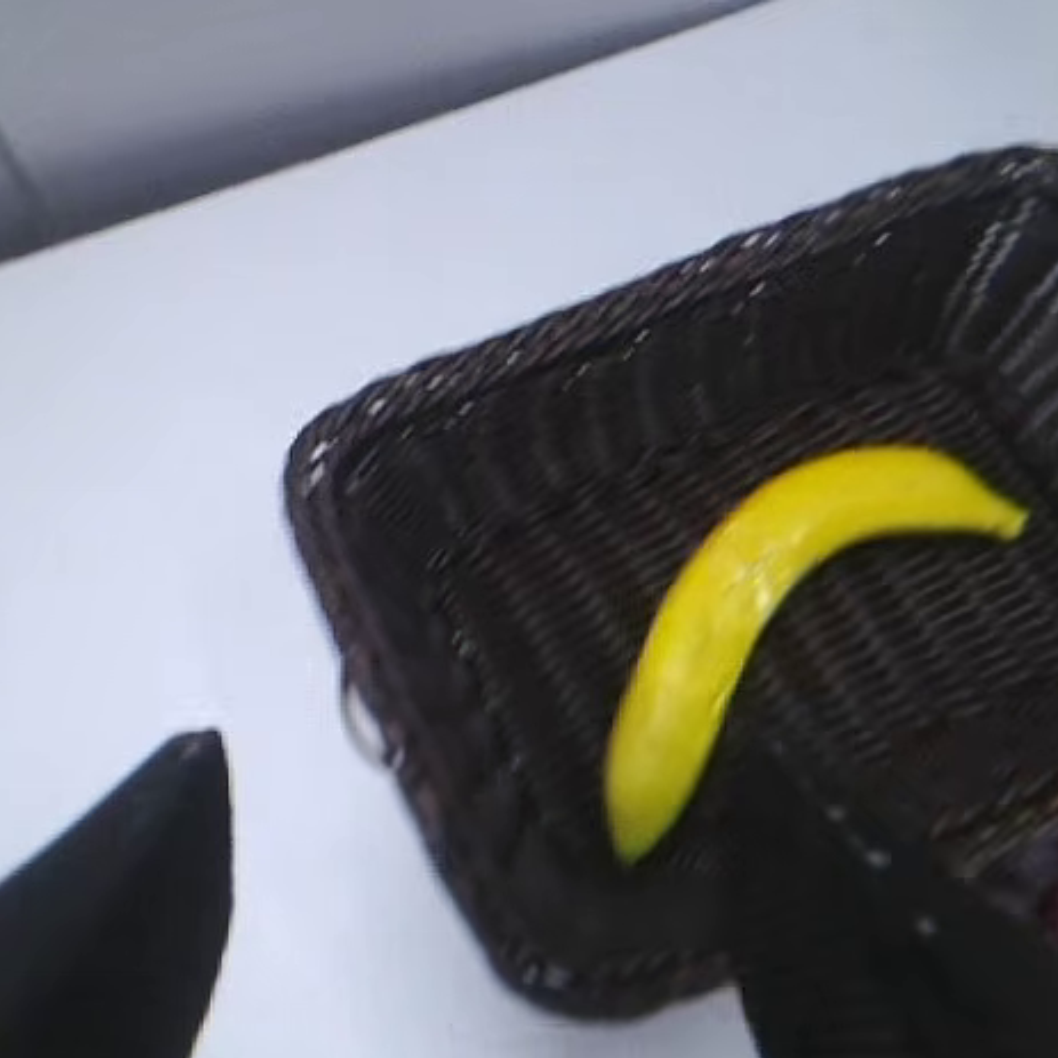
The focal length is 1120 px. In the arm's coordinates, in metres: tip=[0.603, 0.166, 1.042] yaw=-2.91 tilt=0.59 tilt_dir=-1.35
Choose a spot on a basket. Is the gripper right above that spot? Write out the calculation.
Basket: at (501, 508)
Going straight down, the gripper lands at: (466, 794)
Error right in the picture ≈ 0.013 m
Error up in the picture ≈ 0.101 m
Picture right, in the arm's axes = (cos(yaw), sin(yaw)) = (cos(-2.91), sin(-2.91)) = (-0.973, -0.230)
Picture up, in the arm's axes = (-sin(yaw), cos(yaw)) = (0.230, -0.973)
Move = error right · picture right + error up · picture up = 0.013 · (-0.973, -0.230) + 0.101 · (0.230, -0.973) = (0.011, -0.101) m
Goal = tip + move = (0.603, 0.166) + (0.011, -0.101) = (0.614, 0.065) m
Distance to move = √(0.011² + (-0.101)²) = 0.102 m
Lined up (within 0.02 m)? 0.102 ≥ 0.02, so no
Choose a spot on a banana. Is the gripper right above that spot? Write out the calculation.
Banana: at (851, 497)
Going straight down, the gripper lands at: (466, 794)
Error right in the picture ≈ 0.128 m
Error up in the picture ≈ 0.096 m
Picture right, in the arm's axes = (cos(yaw), sin(yaw)) = (cos(-2.91), sin(-2.91)) = (-0.973, -0.230)
Picture up, in the arm's axes = (-sin(yaw), cos(yaw)) = (0.230, -0.973)
Move = error right · picture right + error up · picture up = 0.128 · (-0.973, -0.230) + 0.096 · (0.230, -0.973) = (-0.102, -0.123) m
Goal = tip + move = (0.603, 0.166) + (-0.102, -0.123) = (0.501, 0.043) m
Distance to move = √((-0.102)² + (-0.123)²) = 0.160 m
Lined up (within 0.02 m)? 0.160 ≥ 0.02, so no
